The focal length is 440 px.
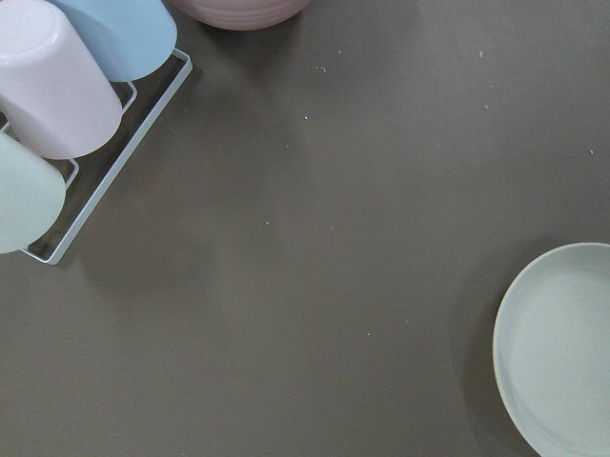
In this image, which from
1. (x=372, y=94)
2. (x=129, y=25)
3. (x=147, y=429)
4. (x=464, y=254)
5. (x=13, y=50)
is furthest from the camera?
(x=372, y=94)

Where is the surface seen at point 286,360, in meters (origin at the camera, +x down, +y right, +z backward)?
(0.111, -0.016, -0.381)

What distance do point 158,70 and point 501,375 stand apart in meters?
0.413

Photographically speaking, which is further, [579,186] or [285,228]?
[579,186]

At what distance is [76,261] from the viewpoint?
0.387 m

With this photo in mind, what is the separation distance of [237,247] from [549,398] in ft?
0.996

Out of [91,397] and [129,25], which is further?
[91,397]

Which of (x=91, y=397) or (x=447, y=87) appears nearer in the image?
(x=91, y=397)

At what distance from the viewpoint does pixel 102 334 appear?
1.234 ft

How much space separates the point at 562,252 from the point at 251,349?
0.943 feet

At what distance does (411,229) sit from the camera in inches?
16.25

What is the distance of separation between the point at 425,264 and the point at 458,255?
3.3 cm

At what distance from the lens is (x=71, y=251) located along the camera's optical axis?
1.276 feet

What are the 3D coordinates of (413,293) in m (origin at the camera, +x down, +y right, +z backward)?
(0.057, 0.097, -0.400)

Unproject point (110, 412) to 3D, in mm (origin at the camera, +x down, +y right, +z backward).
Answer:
(149, -160, -363)

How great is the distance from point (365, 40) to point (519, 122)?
176mm

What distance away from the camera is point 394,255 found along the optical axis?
0.406 metres

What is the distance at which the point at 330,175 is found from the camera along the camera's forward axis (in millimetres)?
419

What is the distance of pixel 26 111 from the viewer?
279mm

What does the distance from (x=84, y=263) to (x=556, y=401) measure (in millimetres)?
429

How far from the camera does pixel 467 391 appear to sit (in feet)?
1.265

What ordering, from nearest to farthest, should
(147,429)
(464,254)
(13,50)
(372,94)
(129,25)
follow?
(13,50) → (129,25) → (147,429) → (464,254) → (372,94)

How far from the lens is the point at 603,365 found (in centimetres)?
39.4
